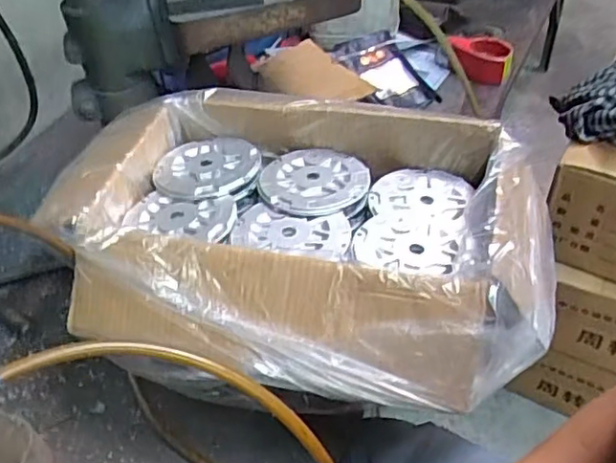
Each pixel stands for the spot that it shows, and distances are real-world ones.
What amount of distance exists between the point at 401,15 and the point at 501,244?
0.801 metres

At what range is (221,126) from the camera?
0.842 meters

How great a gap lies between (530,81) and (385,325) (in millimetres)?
1829

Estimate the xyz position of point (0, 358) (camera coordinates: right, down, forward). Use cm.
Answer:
(-41.6, 17.1, 84.4)

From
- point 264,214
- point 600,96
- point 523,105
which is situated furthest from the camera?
point 523,105

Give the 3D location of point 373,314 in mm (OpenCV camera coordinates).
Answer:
(62, 78, 590)

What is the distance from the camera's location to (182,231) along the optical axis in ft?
2.346

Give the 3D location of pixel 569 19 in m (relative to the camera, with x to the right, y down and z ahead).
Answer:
(0.974, -0.789, 2.324)

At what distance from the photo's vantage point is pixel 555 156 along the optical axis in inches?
80.20

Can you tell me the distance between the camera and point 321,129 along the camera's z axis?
2.646 ft

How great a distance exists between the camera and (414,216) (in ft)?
2.362

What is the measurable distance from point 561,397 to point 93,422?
101.0 cm

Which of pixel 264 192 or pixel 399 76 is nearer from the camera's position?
pixel 264 192

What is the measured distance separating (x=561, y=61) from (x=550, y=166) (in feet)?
1.600

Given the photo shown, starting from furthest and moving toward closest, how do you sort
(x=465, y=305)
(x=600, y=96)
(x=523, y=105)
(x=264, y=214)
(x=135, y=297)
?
(x=523, y=105) > (x=600, y=96) > (x=264, y=214) > (x=135, y=297) > (x=465, y=305)

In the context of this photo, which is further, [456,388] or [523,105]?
[523,105]

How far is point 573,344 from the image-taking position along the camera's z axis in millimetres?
1211

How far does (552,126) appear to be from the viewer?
6.833ft

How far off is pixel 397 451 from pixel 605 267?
0.618 metres

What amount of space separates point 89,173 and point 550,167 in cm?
163.5

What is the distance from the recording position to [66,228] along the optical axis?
0.681 meters

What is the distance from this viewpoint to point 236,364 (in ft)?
2.006

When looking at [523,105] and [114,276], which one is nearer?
[114,276]
